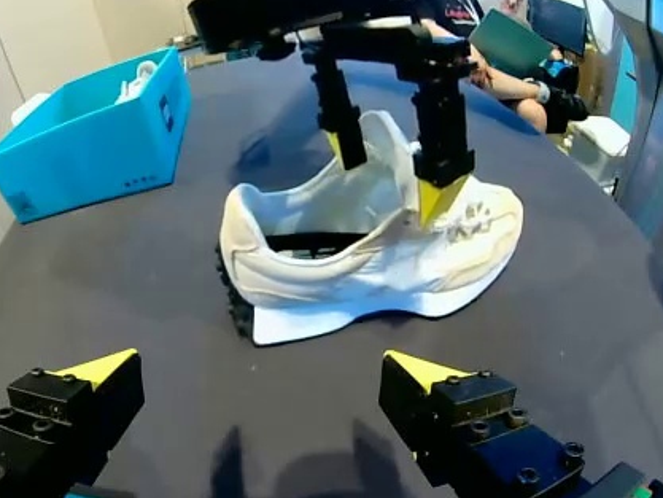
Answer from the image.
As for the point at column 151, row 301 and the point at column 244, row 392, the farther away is the point at column 151, row 301.
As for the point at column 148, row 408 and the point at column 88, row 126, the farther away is the point at column 88, row 126.
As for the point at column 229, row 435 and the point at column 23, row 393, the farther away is the point at column 229, row 435.
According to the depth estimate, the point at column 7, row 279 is thirty-one centimetres from the camera.
